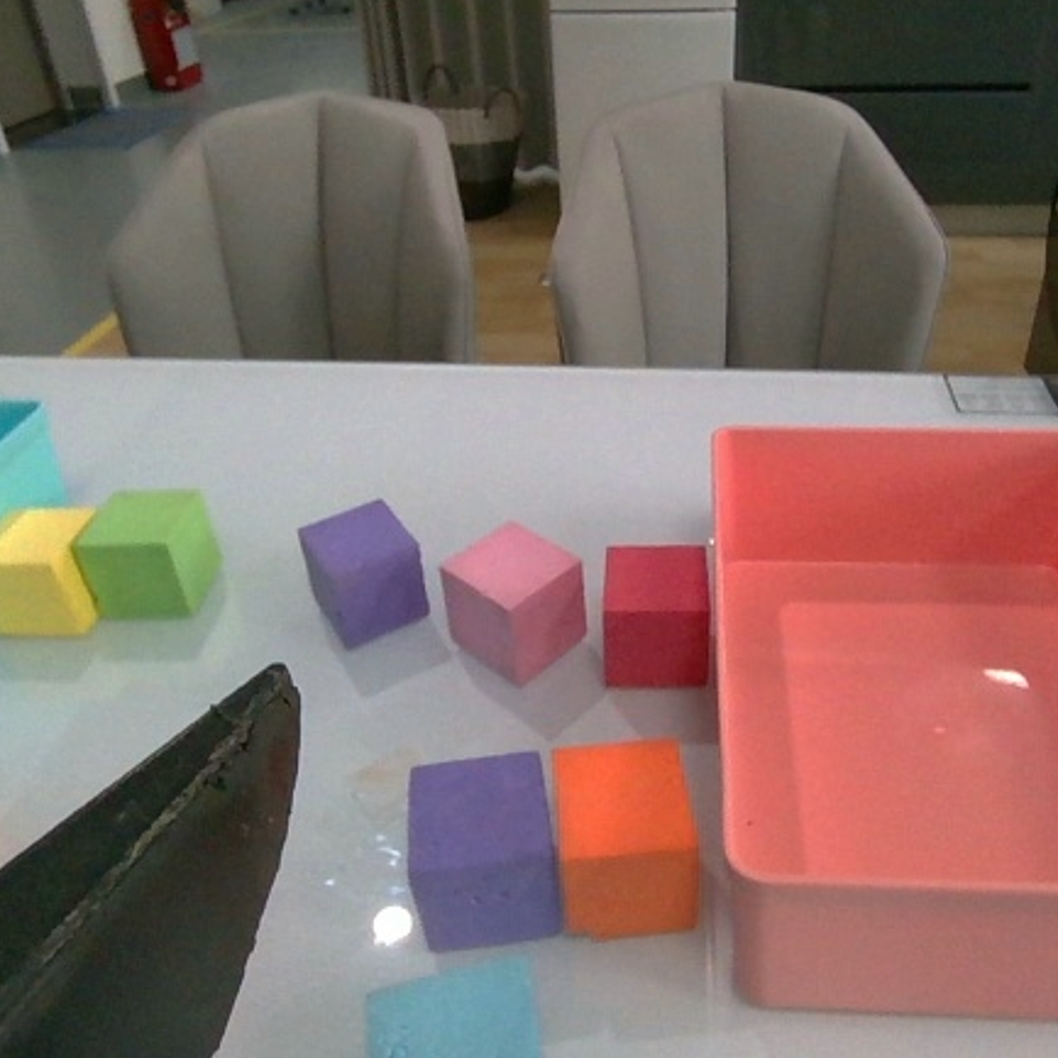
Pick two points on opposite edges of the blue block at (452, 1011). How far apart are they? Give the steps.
True size ~ 6.2 cm
Opposite edges: (367, 1011), (536, 1011)
Size in the image = 536 - 367 = 169 px
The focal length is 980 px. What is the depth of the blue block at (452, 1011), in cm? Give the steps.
Distance from the camera = focal length * true size / size in the image = 980 * 6.2 / 169 = 36.0 cm
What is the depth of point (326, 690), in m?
0.573
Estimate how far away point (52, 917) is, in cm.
6.5
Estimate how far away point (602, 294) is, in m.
1.062
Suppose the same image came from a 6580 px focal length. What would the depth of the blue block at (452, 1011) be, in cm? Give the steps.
Distance from the camera = focal length * true size / size in the image = 6580 * 6.2 / 169 = 241.4 cm
